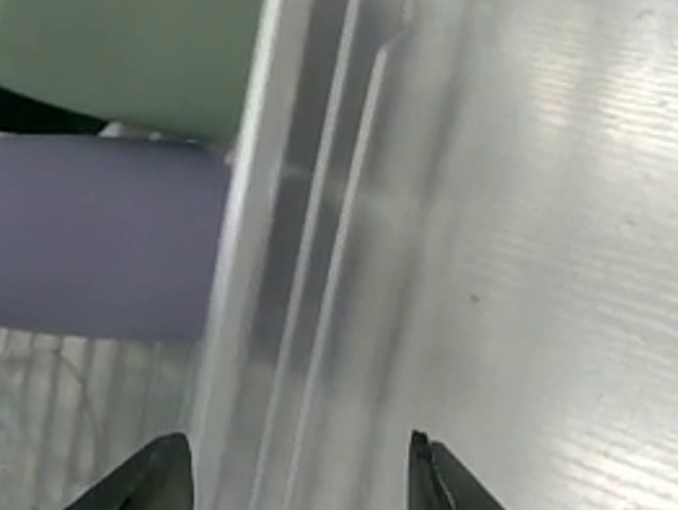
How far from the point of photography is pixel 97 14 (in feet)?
1.05

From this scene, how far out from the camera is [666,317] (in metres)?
0.32

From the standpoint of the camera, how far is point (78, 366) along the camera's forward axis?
0.53m

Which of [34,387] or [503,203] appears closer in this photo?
[503,203]

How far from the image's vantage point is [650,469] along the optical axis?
0.32 m

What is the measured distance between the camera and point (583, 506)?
33.7cm

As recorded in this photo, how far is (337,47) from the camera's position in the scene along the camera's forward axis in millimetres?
416

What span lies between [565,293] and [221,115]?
0.446 feet

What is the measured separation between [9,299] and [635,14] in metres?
0.22

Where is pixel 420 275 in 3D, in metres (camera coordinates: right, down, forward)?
(0.031, 0.008, 0.385)

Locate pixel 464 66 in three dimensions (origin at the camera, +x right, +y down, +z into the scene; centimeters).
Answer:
(4.5, -6.8, 37.6)

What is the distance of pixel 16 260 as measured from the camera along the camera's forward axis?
0.32m

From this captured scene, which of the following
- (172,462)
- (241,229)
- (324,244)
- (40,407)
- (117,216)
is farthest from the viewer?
(40,407)

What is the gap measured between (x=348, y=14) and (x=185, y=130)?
0.281ft

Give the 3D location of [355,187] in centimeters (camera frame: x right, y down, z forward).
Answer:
(0.7, -2.6, 40.8)

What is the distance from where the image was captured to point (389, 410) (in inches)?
15.47

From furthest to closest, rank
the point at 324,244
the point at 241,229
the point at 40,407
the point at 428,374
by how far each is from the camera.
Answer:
the point at 40,407 > the point at 324,244 > the point at 428,374 > the point at 241,229

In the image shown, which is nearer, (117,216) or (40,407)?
(117,216)

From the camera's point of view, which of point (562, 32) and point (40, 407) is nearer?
point (562, 32)

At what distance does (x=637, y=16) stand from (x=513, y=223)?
79 millimetres

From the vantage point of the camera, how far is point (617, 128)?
33.5 centimetres

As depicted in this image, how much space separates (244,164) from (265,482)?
0.588ft
